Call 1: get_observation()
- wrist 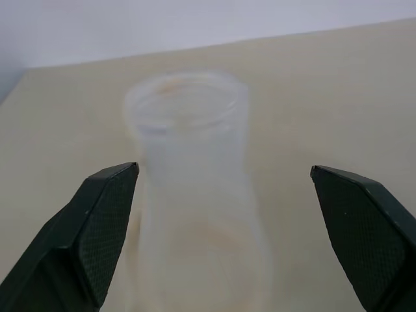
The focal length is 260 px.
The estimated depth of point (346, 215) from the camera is 75 mm.
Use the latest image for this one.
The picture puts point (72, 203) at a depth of 64 mm.
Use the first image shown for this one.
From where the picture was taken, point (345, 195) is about 76 mm away.
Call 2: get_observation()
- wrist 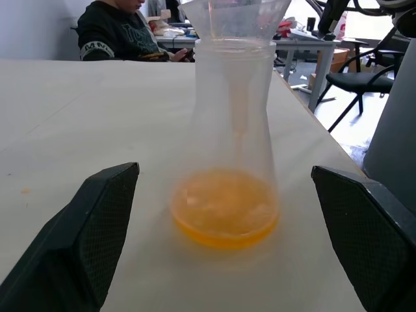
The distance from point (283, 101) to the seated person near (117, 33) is 779 mm.
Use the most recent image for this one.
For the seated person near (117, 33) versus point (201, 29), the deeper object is the seated person near (117, 33).
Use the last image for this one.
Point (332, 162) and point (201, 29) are 215 mm apart.
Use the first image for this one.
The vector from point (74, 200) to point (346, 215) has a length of 76 mm.
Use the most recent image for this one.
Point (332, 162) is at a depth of 274 mm.
